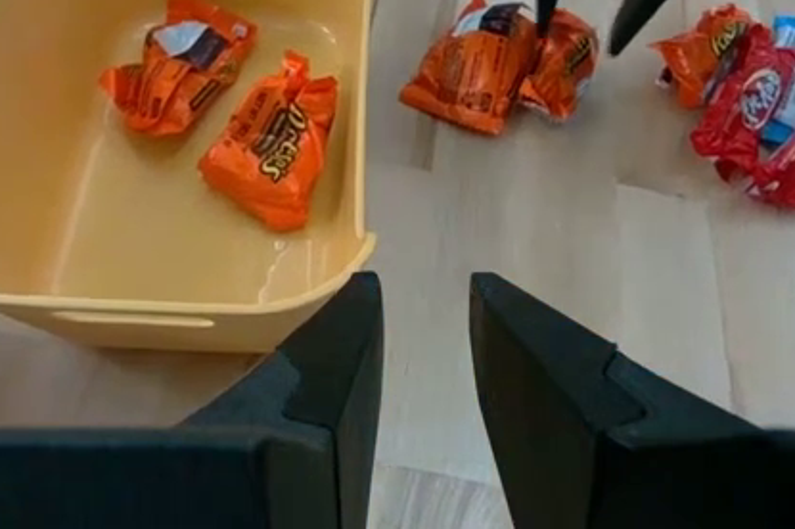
Would sliding the red candy at (794, 177) leftward in the image start closing the horizontal gap to the orange packet at (261, 165)?
yes
If the red candy at (794, 177) were in the middle of the frame, which direction, right or left, would the camera turn to put the orange packet at (261, 165) there instead?
left
